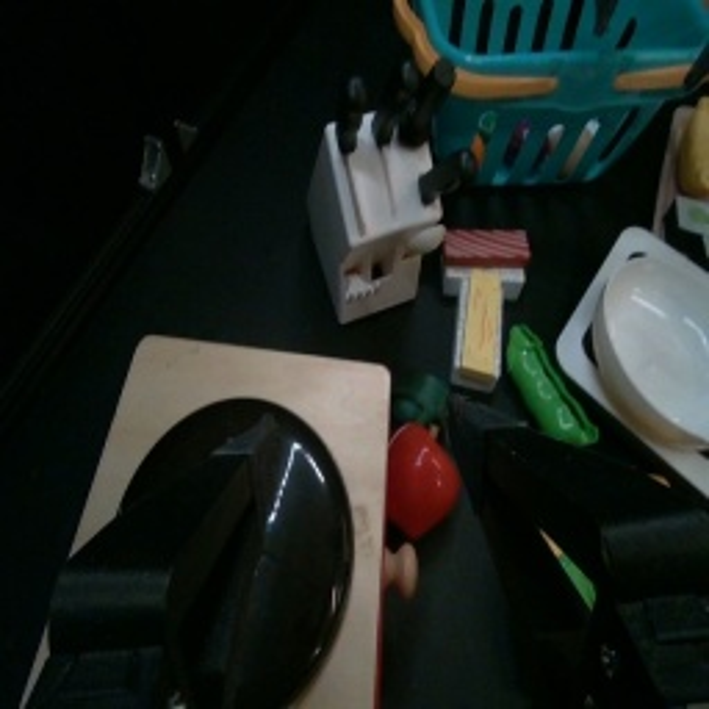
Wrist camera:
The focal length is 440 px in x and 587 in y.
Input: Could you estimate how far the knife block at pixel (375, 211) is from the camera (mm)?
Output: 274 millimeters
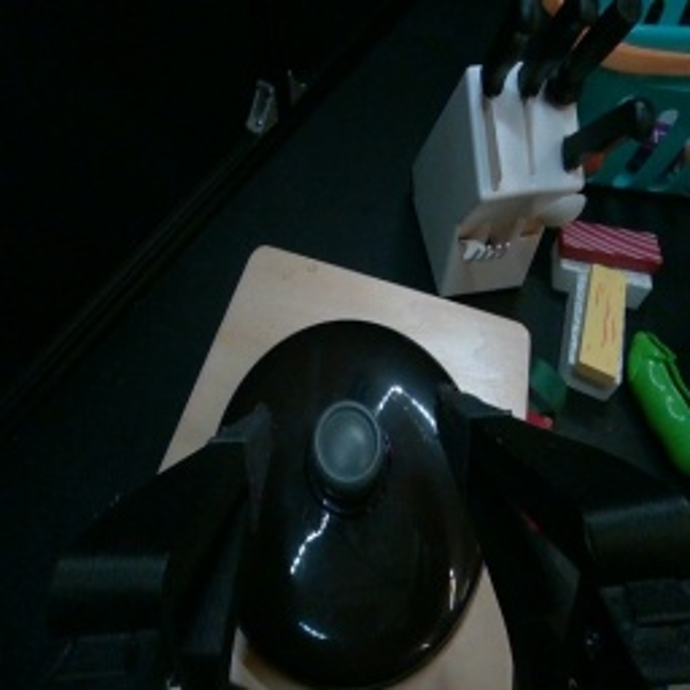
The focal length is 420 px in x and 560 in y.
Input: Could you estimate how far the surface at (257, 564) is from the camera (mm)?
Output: 139 millimeters
